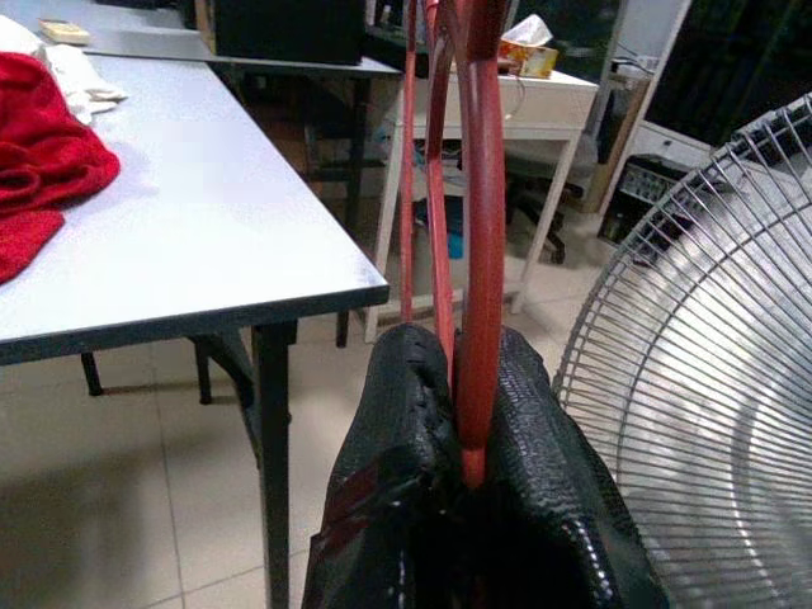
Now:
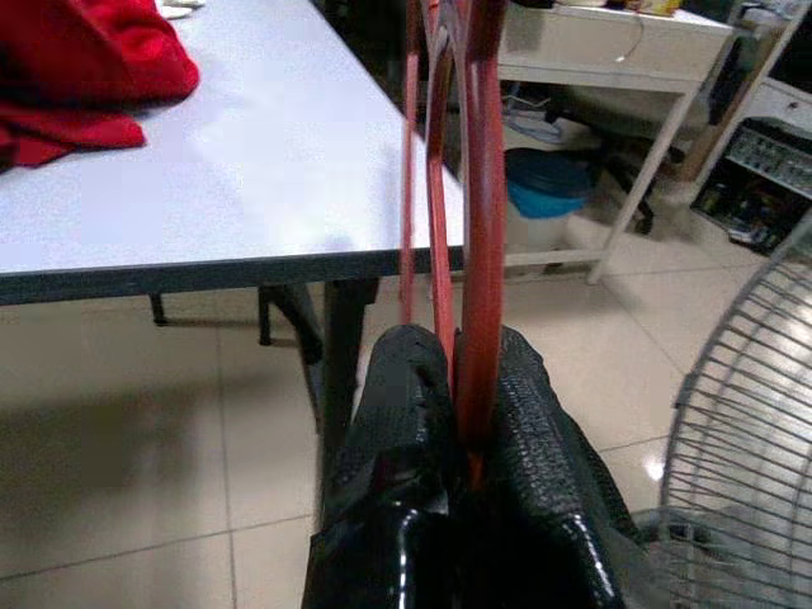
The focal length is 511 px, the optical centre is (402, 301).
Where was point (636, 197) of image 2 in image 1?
[543, 231]
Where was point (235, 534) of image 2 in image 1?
[187, 597]
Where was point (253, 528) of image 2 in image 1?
[205, 586]
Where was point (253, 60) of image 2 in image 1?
[175, 146]
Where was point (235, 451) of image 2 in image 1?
[182, 511]
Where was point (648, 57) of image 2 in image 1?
[533, 112]
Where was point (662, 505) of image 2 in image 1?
hidden
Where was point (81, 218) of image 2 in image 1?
[37, 295]
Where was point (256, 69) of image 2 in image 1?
[178, 154]
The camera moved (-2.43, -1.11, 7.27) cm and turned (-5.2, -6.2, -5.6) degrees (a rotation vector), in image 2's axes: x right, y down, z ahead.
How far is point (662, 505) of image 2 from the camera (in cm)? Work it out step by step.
In image 1: hidden, so can't triangulate
Estimated depth ≈ 32.8 cm
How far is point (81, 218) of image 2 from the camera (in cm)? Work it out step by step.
In image 1: (37, 295)
Lens distortion: small
Without the rotation = (37, 295) rotated by (5.2, 6.2, 5.6) degrees = (117, 219)
Disparity in x = 117 − 81 = 36 px
Pixels from centre = 117 − 402 = -285 px
Depth = (focal length × move right − pixels from centre × move ahead) / disparity = (511 × (-2.43) − (-285) × 7.27) / 36 = (-1241.73 − (-2071.95)) / 36 = 830.22 / 36 = 23.1 cm
